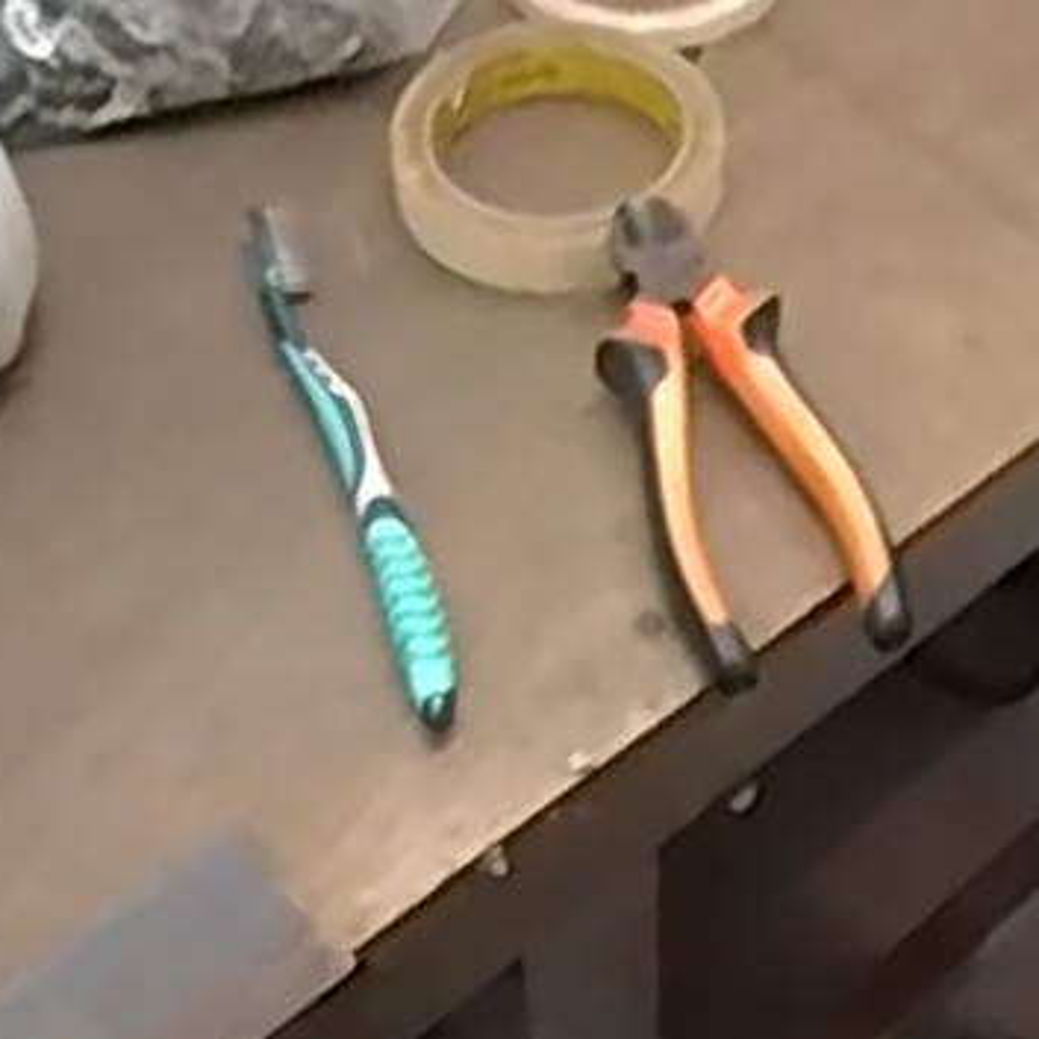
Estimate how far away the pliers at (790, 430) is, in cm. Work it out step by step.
Edge pixels: (609, 232), (752, 662)
Physical span parallel to the image plane ≈ 12.3 cm
Span in the image = √((752 − 609)² + (662 − 232)²) = 453 px
Focal length ≈ 2150 px
Depth = focal length × physical span ÷ span in the image = 2150 × 12.3 ÷ 453 = 58.4 cm
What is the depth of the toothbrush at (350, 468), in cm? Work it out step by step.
Edge pixels: (261, 211), (453, 725)
Physical span parallel to the image plane ≈ 14.8 cm
Span in the image = √((453 − 261)² + (725 − 211)²) = 549 px
Depth = focal length × physical span ÷ span in the image = 2150 × 14.8 ÷ 549 = 58.0 cm
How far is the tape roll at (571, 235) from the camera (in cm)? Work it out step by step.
Edge pixels: (387, 158), (724, 158)
Physical span parallel to the image plane ≈ 10.2 cm
Span in the image = 724 − 387 = 337 px
Depth = focal length × physical span ÷ span in the image = 2150 × 10.2 ÷ 337 = 65.1 cm
